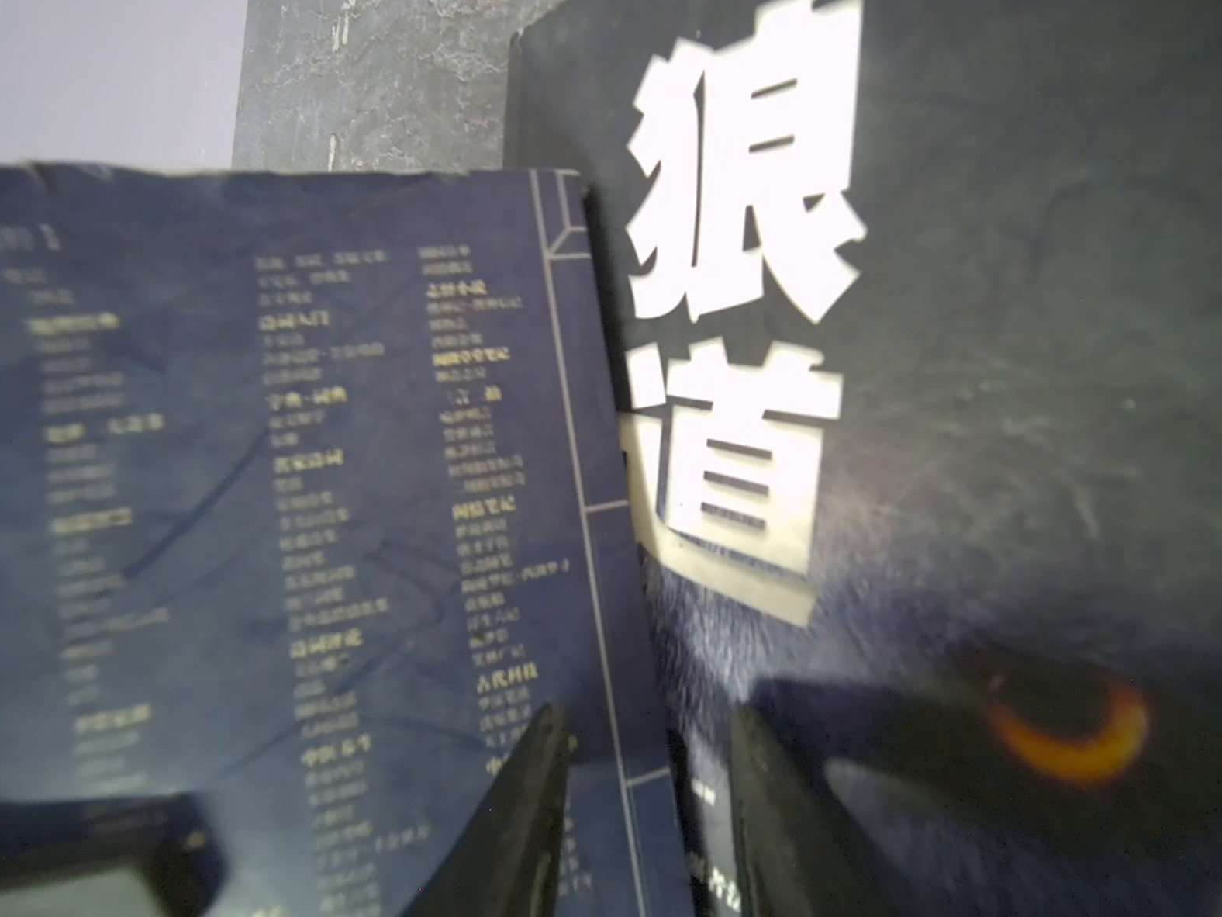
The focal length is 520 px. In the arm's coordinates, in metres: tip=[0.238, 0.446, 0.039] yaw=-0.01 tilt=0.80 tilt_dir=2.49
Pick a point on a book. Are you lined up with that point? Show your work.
Book: at (264, 537)
Where the gripper would land if lowered vertically: (682, 703)
Offset right in the picture ≈ -0.045 m
Offset up in the picture ≈ 0.036 m
Picture right, in the arm's axes = (cos(yaw), sin(yaw)) = (cos(-0.01), sin(-0.01)) = (1.000, -0.010)
Picture up, in the arm's axes = (-sin(yaw), cos(yaw)) = (0.010, 1.000)
Move = offset right × picture right + offset up × picture up = -0.045 × (1.000, -0.010) + 0.036 × (0.010, 1.000) = (-0.045, 0.036) m
Goal = tip + move = (0.238, 0.446) + (-0.045, 0.036) = (0.193, 0.482) m
Length of the move = √((-0.045)² + 0.036²) = 0.058 m
Lined up (within 0.02 m)? 0.058 ≥ 0.02, so no
